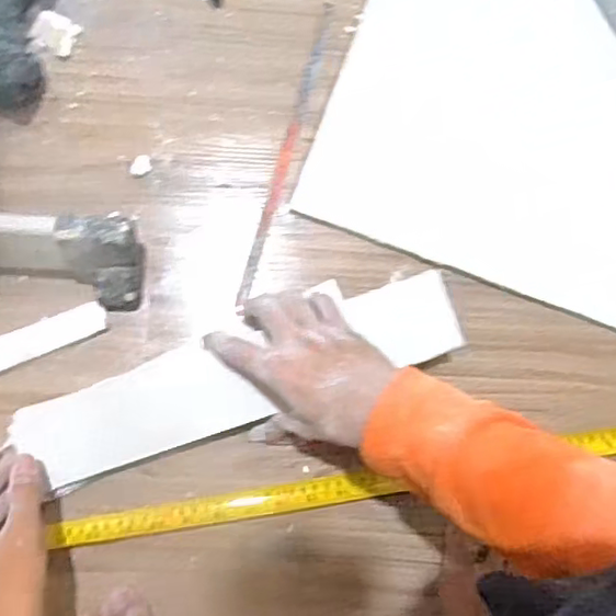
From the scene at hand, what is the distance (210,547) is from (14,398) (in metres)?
0.204

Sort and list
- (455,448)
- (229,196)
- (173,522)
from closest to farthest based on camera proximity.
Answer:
(455,448) → (173,522) → (229,196)

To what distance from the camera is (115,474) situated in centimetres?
55.1

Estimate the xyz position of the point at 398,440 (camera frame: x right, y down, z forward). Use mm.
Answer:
(57, 83, 428)

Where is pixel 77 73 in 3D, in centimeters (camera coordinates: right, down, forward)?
(-21.3, -21.6, 59.9)

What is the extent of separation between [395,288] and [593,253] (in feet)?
0.658

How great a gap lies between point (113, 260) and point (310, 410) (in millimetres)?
202

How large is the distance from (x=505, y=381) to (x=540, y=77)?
0.289m

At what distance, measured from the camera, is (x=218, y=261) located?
1.908ft

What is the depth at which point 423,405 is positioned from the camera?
437 mm

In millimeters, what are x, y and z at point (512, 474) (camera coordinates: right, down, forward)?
(119, 97, 398)

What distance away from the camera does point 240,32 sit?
617 millimetres

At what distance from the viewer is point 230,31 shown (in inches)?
24.27

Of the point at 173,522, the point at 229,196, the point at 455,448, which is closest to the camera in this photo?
the point at 455,448

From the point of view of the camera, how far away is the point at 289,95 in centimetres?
60.9

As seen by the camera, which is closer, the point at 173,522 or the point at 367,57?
the point at 173,522

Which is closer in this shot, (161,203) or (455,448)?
(455,448)

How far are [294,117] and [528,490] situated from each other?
1.240 feet

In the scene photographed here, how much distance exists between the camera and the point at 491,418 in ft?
1.390

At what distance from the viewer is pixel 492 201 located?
61.0 centimetres

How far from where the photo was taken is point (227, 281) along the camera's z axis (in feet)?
1.892

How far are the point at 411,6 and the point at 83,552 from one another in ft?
1.859
